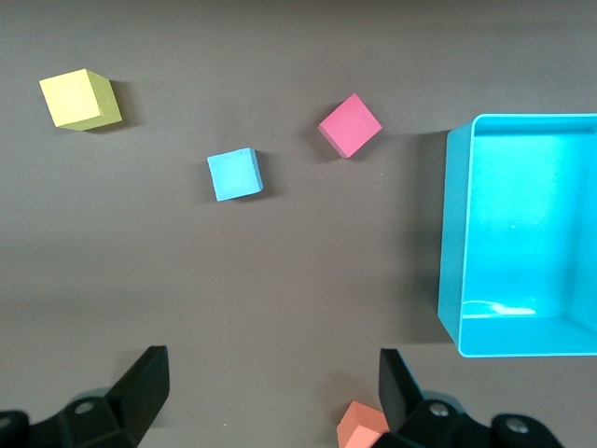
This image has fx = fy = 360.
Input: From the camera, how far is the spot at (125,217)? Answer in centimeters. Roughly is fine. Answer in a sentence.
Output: In this image, the depth of the spot at (125,217) is roughly 55 centimetres.
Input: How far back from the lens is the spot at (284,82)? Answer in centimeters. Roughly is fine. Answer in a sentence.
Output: The spot at (284,82) appears at a camera distance of 52 centimetres.
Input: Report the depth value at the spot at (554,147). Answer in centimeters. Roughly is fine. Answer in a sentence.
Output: The picture puts the spot at (554,147) at a depth of 54 centimetres.
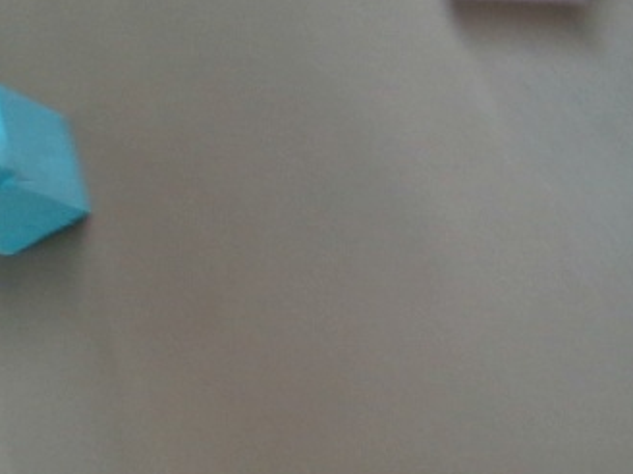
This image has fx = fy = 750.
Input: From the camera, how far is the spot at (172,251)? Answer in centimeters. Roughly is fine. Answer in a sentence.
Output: In this image, the depth of the spot at (172,251) is roughly 38 centimetres.
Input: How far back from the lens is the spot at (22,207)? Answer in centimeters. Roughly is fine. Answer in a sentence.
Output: The spot at (22,207) appears at a camera distance of 37 centimetres.
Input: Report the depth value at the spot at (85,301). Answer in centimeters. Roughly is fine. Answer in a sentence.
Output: The picture puts the spot at (85,301) at a depth of 39 centimetres.
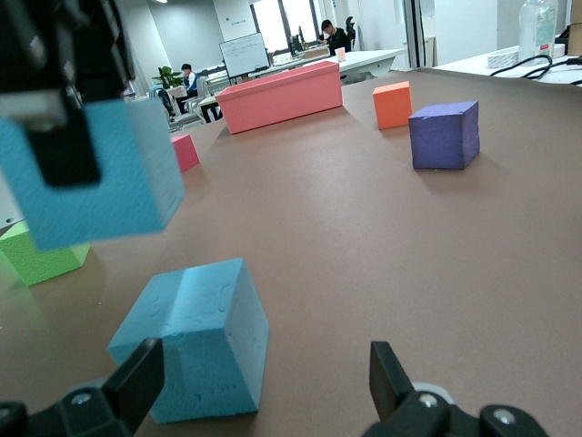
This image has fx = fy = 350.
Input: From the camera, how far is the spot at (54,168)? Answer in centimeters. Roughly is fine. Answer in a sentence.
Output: In this image, the depth of the spot at (54,168) is roughly 17 centimetres.
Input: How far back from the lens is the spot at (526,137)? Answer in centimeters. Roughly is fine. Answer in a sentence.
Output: The spot at (526,137) appears at a camera distance of 43 centimetres.
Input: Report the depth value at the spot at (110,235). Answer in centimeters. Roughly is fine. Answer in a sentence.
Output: The picture puts the spot at (110,235) at a depth of 19 centimetres.
